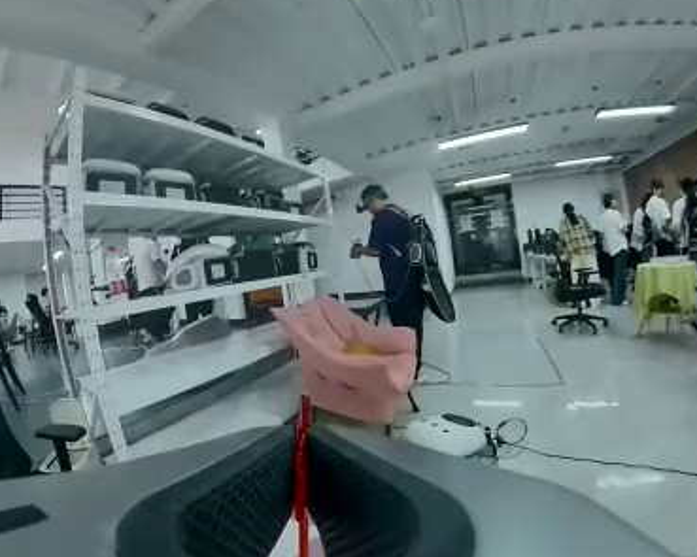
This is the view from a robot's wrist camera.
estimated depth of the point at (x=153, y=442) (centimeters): 133
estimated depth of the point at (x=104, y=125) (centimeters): 93
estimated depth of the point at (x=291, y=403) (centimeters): 182
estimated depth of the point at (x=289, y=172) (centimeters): 222
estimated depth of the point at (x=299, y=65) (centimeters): 230
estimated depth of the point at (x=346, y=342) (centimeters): 190
